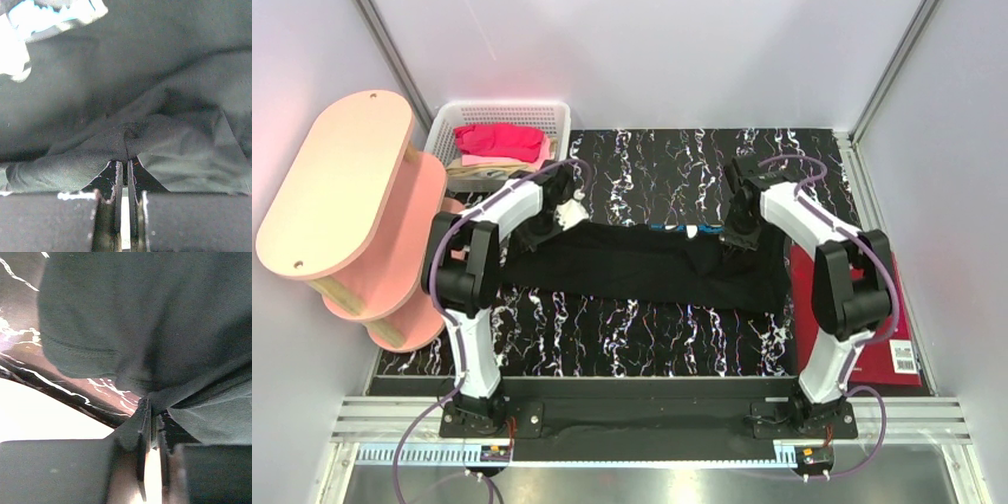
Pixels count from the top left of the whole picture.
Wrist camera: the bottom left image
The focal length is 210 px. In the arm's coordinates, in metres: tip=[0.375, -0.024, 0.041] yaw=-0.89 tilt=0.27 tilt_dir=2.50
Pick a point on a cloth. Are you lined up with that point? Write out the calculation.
Cloth: pixel (199, 325)
Going straight down, the gripper lands at: (161, 382)
Gap right in the image ≈ 0.019 m
Gap up in the image ≈ 0.053 m
Image right, in the arm's axes = (cos(yaw), sin(yaw)) = (cos(-0.89), sin(-0.89)) = (0.629, -0.777)
Image up, in the arm's axes = (-sin(yaw), cos(yaw)) = (0.777, 0.629)
Move = gap right × image right + gap up × image up = 0.019 × (0.629, -0.777) + 0.053 × (0.777, 0.629) = (0.053, 0.019) m
Target = tip + move = (0.375, -0.024) + (0.053, 0.019) = (0.428, -0.005) m
Length of the move = √(0.053² + 0.019²) = 0.056 m
Lined up (within 0.02 m)? 0.056 ≥ 0.02, so no
